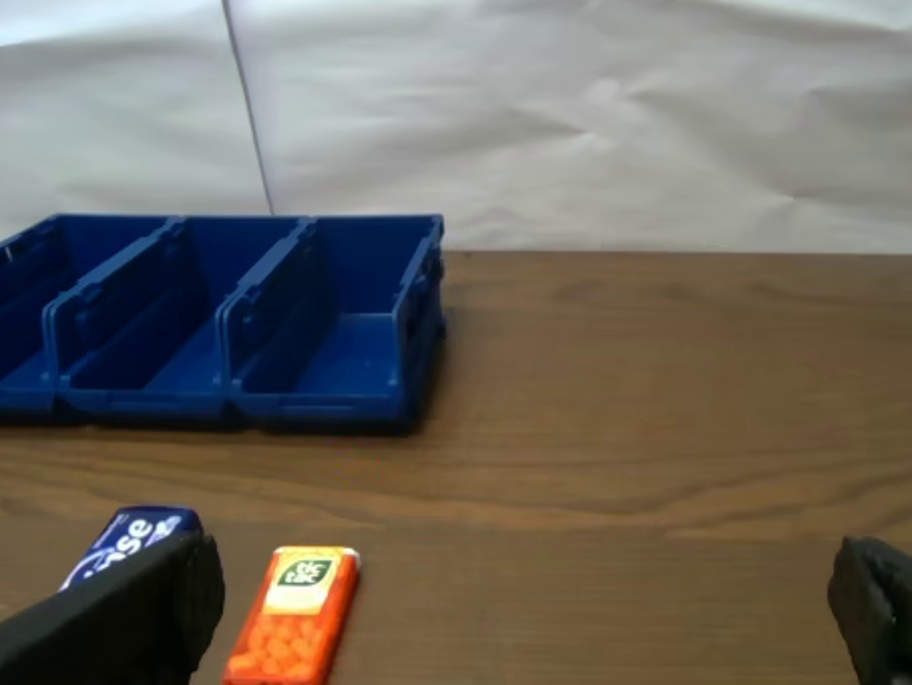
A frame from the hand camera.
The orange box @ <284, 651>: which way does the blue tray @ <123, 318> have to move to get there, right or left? right
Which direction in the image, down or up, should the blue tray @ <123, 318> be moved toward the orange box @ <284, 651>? down
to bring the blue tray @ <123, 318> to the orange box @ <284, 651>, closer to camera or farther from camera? closer
